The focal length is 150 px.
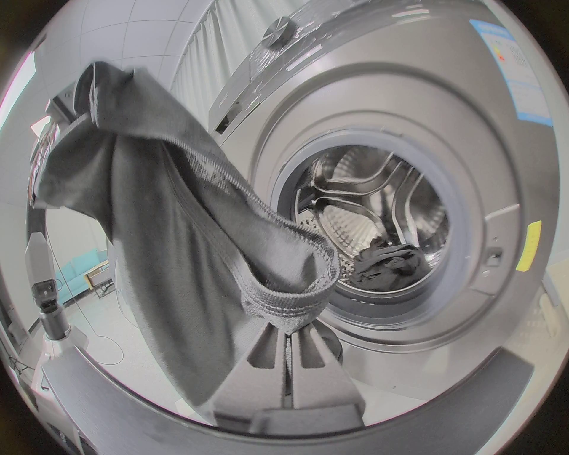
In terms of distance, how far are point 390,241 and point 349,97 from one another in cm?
40.4

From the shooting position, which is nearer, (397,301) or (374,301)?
(397,301)

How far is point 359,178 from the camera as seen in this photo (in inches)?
17.11

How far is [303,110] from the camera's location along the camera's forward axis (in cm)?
17.9

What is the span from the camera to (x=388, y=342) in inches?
8.14

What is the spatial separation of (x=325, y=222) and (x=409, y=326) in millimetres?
430

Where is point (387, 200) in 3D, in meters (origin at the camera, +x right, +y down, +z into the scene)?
(0.294, -0.077, 0.392)

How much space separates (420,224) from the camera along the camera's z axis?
12.66 inches

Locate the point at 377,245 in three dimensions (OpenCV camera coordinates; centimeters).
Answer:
(26.8, 5.3, 40.2)

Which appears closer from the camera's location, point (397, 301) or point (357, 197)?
point (397, 301)

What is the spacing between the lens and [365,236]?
0.46 m

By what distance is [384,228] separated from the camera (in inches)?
16.27

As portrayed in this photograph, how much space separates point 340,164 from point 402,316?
1.486 feet

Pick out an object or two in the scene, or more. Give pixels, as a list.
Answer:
- waistband (296,296)
- garment (160,249)

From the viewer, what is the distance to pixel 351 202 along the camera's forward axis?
0.48 m

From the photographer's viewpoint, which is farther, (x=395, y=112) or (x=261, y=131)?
(x=261, y=131)

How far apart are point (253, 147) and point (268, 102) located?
0.279 feet

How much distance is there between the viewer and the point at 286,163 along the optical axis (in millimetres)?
231
